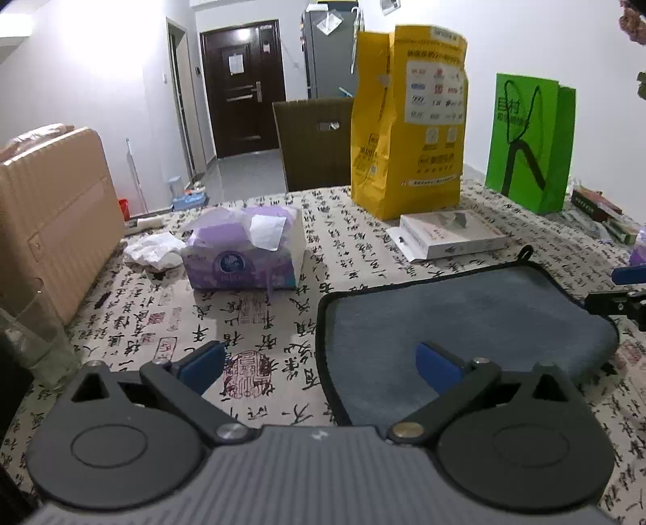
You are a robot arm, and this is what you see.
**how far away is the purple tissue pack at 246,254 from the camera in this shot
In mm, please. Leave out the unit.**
312

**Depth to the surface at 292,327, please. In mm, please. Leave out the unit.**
292

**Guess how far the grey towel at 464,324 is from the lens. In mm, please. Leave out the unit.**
256

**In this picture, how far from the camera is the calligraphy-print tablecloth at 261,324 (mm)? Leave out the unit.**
298

